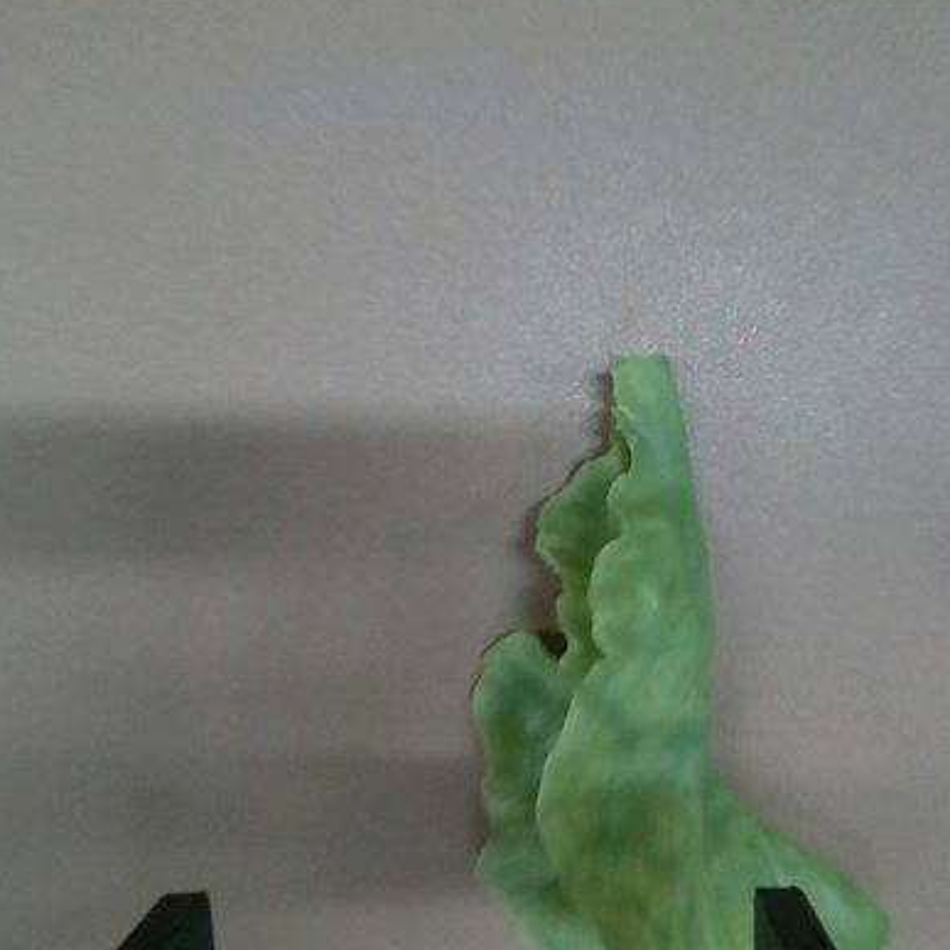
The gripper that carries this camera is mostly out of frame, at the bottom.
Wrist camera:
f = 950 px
Q: The lettuce at 639,742: nearer than 4.1 in to the end effector's fingertips? True or false?
A: True.
